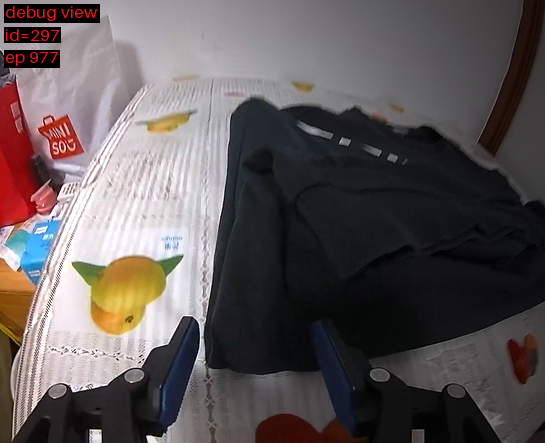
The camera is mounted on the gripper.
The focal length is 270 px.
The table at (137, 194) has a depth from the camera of 22.7 centimeters.
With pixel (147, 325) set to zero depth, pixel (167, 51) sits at 30.4 centimeters.
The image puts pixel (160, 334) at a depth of 14.3 centimeters.
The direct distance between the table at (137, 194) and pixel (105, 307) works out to 11.4 centimeters.
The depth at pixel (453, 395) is 5.6 centimeters.
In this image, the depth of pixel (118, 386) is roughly 5.9 centimeters.
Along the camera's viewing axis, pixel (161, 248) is 19.0 centimeters out.
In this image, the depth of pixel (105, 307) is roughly 14.7 centimeters.
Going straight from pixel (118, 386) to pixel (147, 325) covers 9.4 centimeters.
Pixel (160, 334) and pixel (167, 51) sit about 53.9 centimeters from each other.
